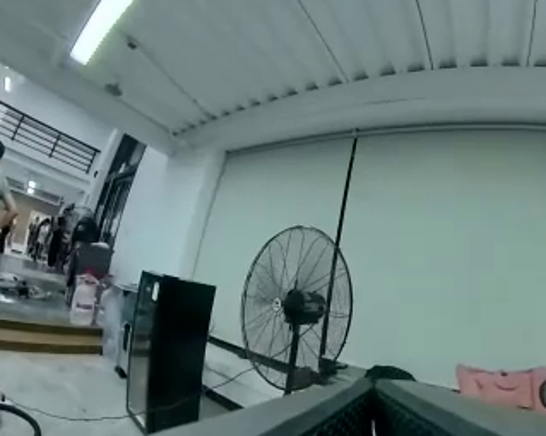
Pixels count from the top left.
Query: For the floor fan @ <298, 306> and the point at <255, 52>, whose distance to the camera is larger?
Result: the point at <255, 52>
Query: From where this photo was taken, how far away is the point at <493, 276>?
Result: 1.2 m
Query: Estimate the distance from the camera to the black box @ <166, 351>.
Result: 1.6 m
